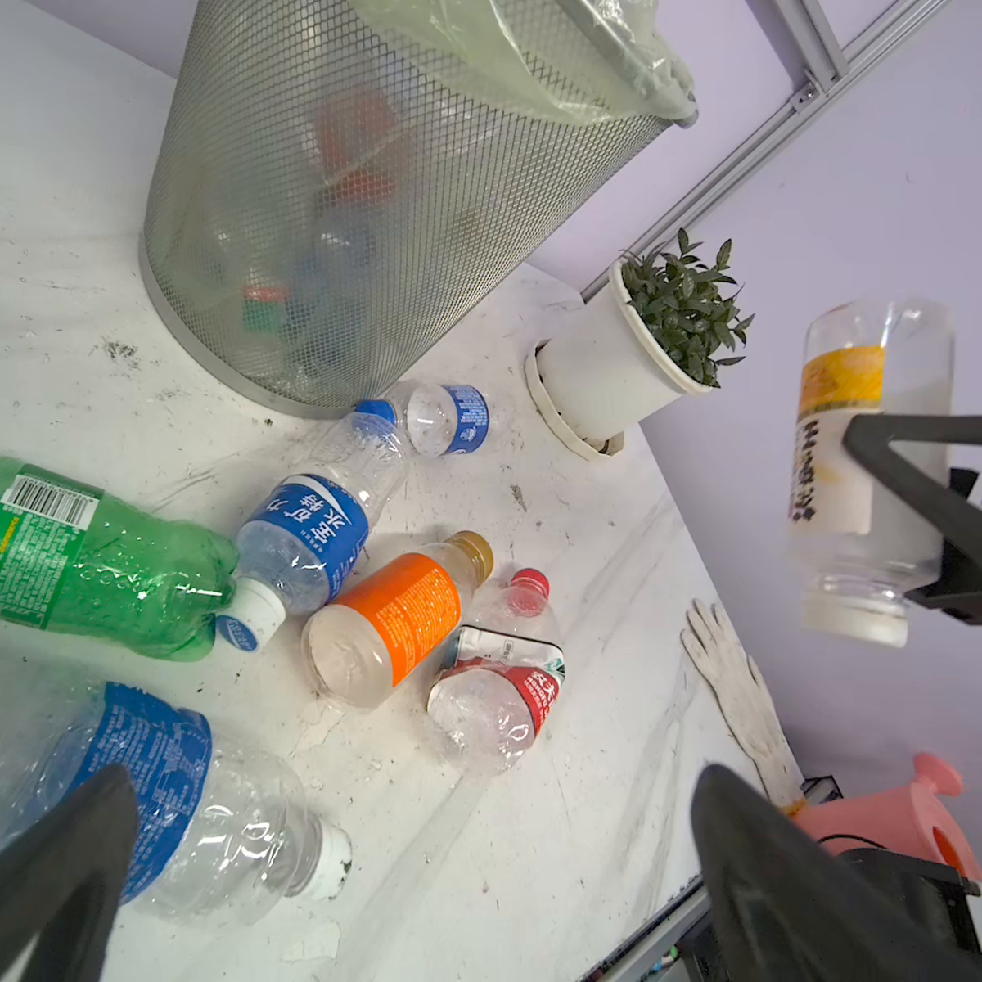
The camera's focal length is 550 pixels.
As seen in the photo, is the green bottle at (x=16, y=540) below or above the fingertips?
Above

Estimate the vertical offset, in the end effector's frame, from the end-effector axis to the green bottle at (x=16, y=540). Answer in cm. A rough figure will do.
3 cm down

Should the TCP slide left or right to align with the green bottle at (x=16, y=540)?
Left

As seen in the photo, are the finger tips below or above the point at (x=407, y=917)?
Above

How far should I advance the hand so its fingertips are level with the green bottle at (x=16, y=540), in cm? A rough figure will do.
About 12 cm

